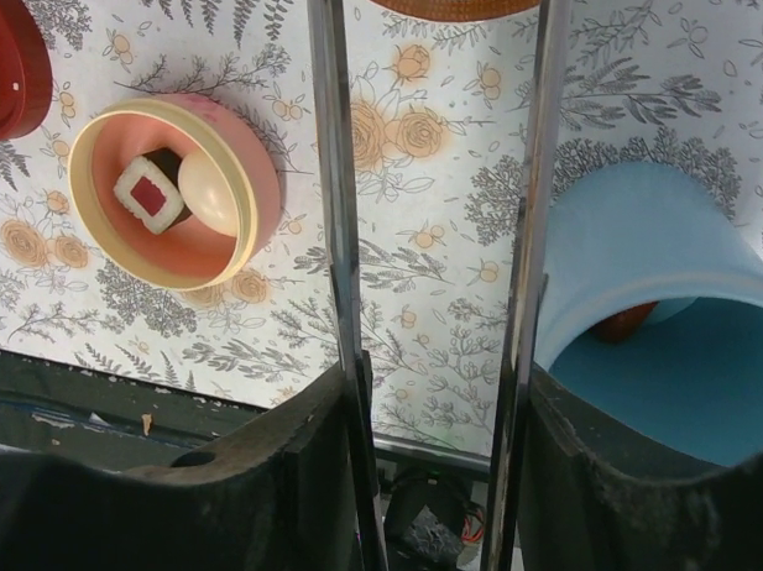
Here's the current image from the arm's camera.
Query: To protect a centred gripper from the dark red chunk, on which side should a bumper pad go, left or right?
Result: Left.
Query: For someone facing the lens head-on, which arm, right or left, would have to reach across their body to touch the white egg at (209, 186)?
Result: Left.
